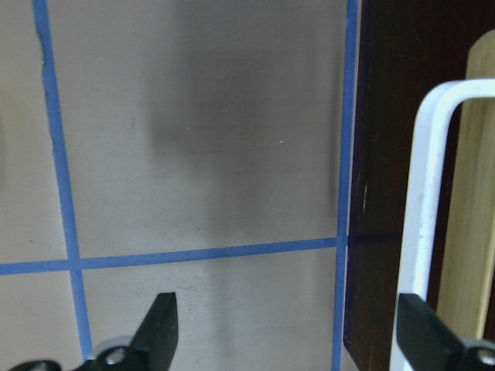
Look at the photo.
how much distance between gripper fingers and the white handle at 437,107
Approximately 3.9 inches
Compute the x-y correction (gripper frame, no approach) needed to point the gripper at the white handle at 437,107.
Right 2.7 inches and up 2.8 inches
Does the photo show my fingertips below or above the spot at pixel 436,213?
Below
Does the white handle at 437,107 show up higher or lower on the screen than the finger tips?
Higher
